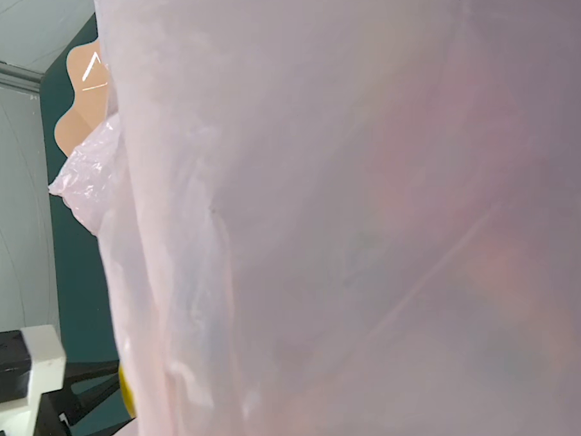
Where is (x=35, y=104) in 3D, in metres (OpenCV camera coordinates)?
(-0.497, -0.208, 0.793)

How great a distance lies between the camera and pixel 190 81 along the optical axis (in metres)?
0.098

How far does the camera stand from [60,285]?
70.8cm

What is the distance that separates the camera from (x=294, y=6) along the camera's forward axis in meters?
0.112

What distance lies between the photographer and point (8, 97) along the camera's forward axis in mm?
755

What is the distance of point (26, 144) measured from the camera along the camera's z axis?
2.497 feet

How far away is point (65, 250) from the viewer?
69.5cm

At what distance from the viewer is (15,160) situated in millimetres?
737

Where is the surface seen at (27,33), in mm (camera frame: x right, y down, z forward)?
(-462, -302, 722)

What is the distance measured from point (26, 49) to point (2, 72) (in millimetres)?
59

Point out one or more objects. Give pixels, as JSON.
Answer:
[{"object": "bag", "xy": [450, 200]}]

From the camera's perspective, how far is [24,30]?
0.716 metres
